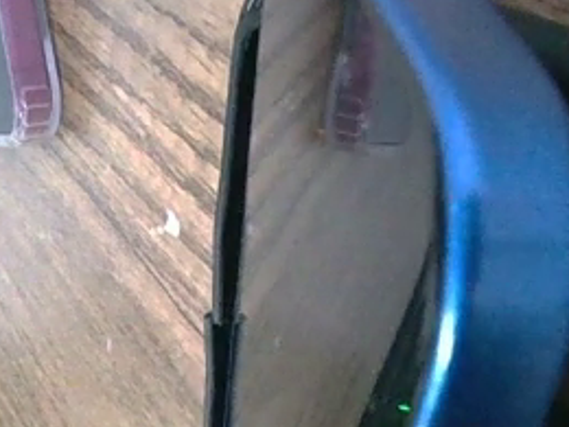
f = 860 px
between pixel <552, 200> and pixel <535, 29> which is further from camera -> Pixel <535, 29>
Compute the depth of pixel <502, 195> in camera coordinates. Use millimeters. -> 50 mm
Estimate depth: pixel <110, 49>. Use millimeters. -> 179 mm
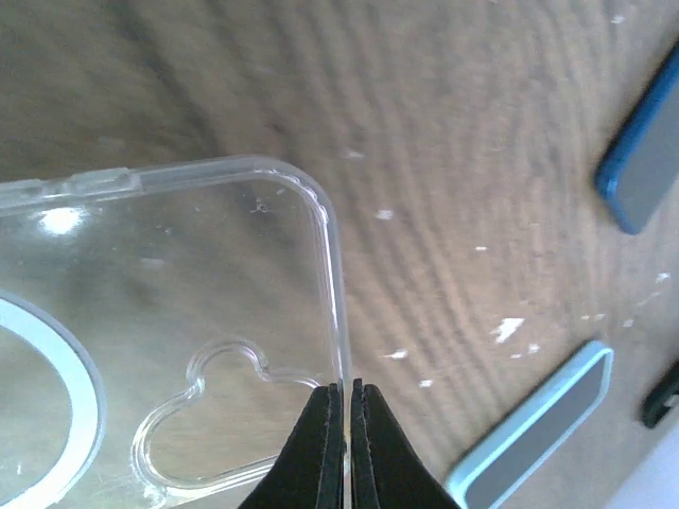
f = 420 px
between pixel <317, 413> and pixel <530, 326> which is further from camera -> Pixel <530, 326>
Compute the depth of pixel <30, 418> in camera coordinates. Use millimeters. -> 104 mm
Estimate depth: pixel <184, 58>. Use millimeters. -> 89 mm
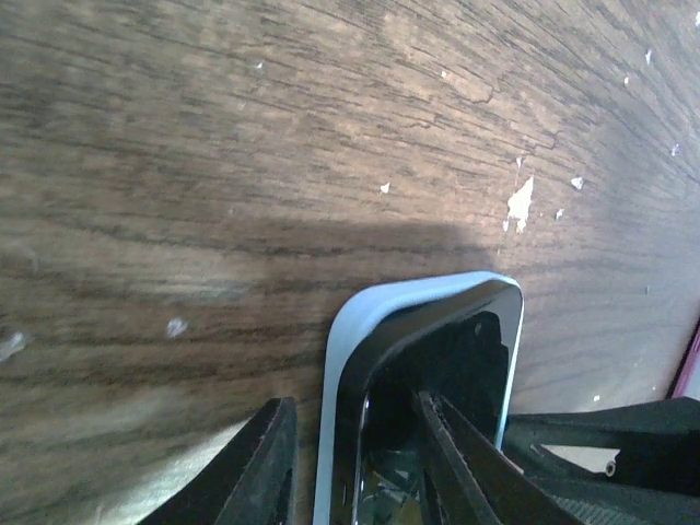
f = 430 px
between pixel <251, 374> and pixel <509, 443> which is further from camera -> Pixel <509, 443>
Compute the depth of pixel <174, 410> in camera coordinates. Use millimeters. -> 87 mm
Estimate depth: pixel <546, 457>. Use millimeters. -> 169 mm
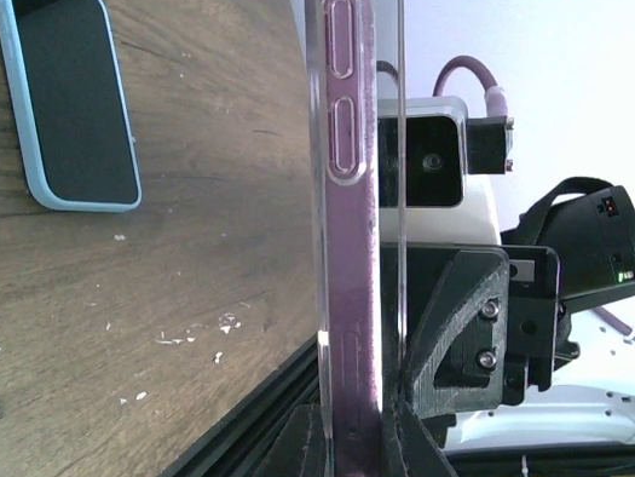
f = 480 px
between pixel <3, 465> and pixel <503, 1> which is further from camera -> Pixel <503, 1>
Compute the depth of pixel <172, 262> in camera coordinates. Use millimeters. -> 368 mm
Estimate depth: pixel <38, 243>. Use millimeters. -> 268 mm
